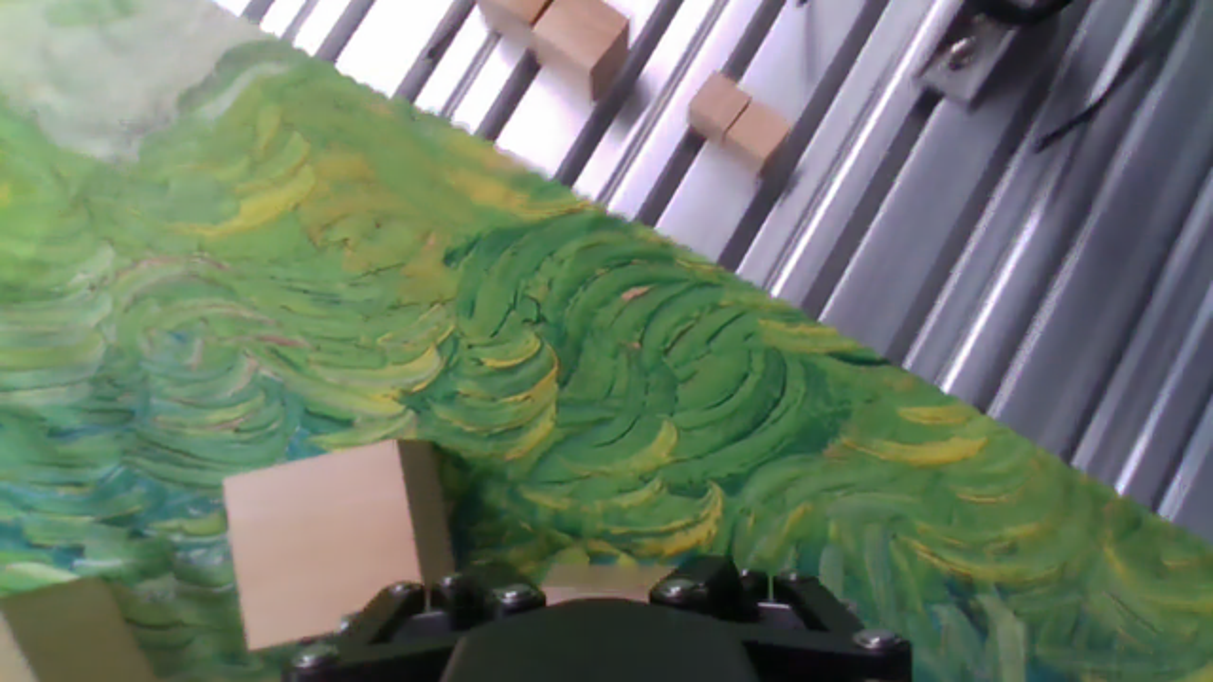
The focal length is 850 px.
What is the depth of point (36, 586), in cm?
33.6
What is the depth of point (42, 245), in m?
0.36
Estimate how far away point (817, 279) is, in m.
0.36
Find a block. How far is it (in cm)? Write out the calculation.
Position in the image: (338, 533)
Endpoints: (233, 565), (444, 517)
Size in the image = √((444 − 233)² + (565 − 517)²) = 216 px
Actual size ≈ 7.4 cm
Depth = focal length × actual size / size in the image = 850 × 7.4 / 216 = 29.1 cm
